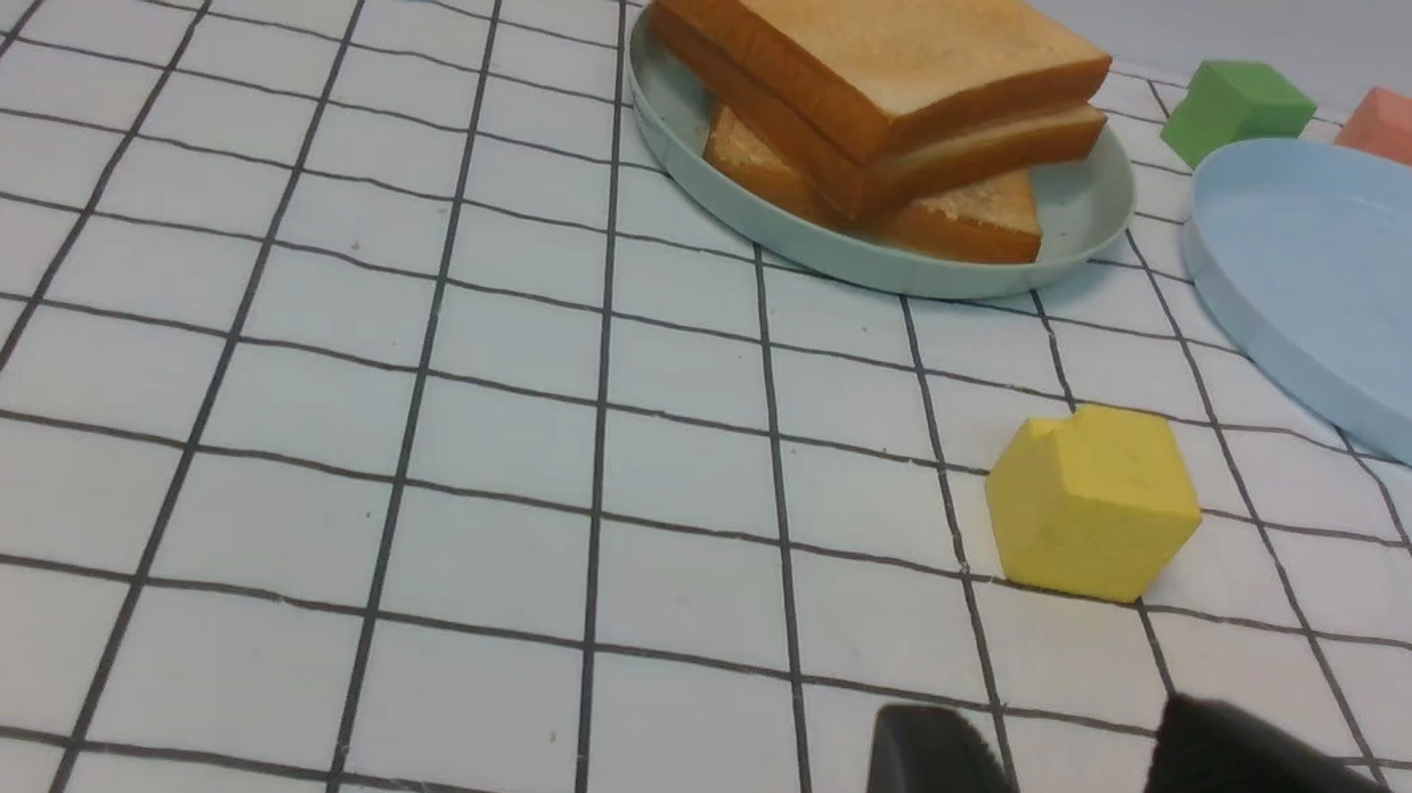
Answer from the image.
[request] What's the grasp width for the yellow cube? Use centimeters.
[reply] 5.4
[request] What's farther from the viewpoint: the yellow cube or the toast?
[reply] toast
